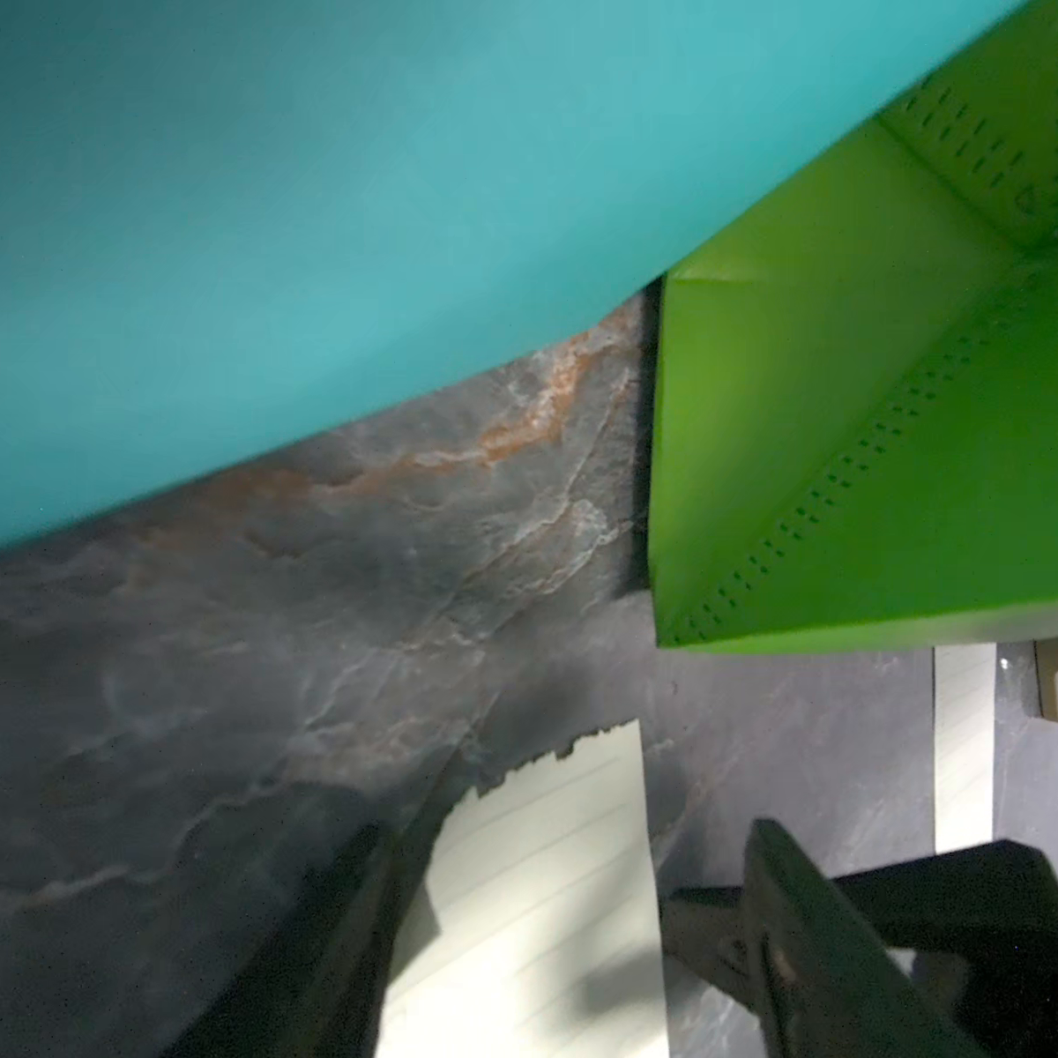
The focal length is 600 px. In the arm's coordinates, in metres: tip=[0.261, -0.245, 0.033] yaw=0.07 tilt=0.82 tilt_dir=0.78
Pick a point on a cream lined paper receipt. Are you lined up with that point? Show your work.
Cream lined paper receipt: pixel (526, 953)
Going straight down, the gripper lands at: (488, 813)
Gap right in the image ≈ 0.009 m
Gap up in the image ≈ -0.028 m
Image right, in the arm's axes = (cos(yaw), sin(yaw)) = (cos(0.07), sin(0.07)) = (0.998, 0.070)
Image up, in the arm's axes = (-sin(yaw), cos(yaw)) = (-0.070, 0.998)
Move = gap right · image right + gap up · image up = 0.009 · (0.998, 0.070) + (-0.028) · (-0.070, 0.998) = (0.011, -0.027) m
New position = tip + move = (0.261, -0.245) + (0.011, -0.027) = (0.272, -0.272) m
Length of the move = √(0.011² + (-0.027)²) = 0.029 m
Lined up (within 0.02 m)? 0.029 ≥ 0.02, so no
